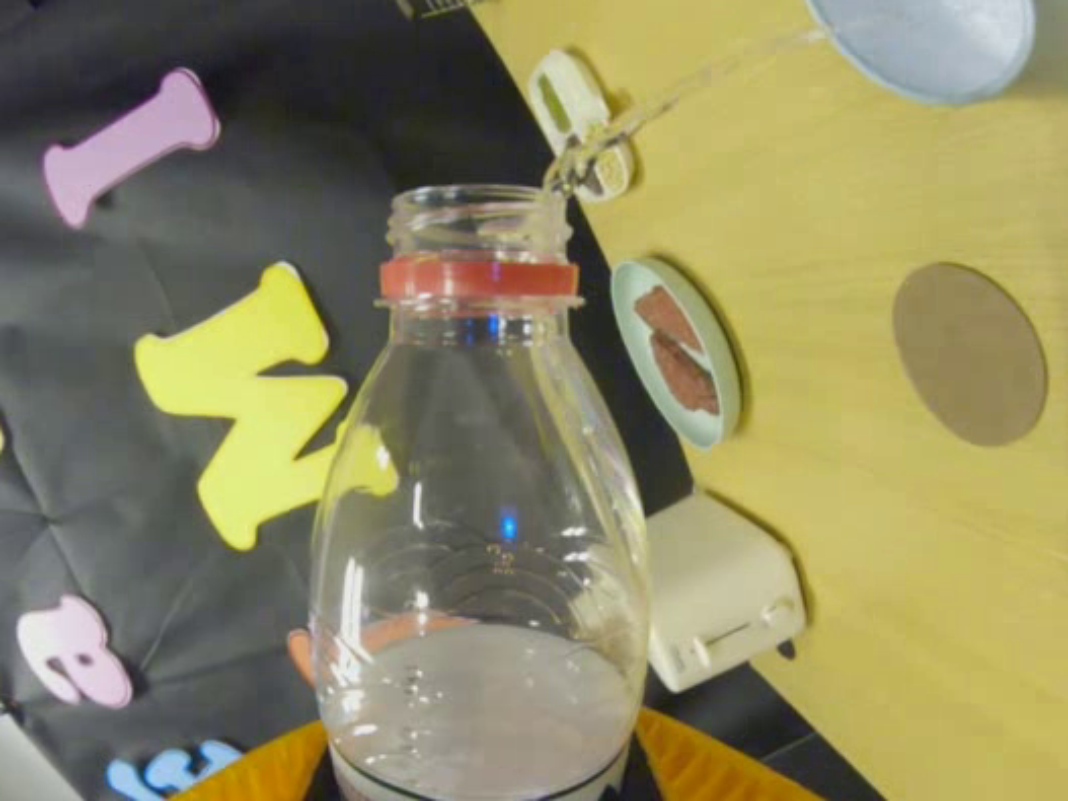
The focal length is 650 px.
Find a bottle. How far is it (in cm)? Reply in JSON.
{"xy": [483, 556], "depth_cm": 9.0}
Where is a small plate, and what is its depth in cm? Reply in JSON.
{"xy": [645, 272], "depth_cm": 51.2}
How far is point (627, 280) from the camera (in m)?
0.56
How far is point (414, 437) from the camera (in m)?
0.09
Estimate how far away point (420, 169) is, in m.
0.77
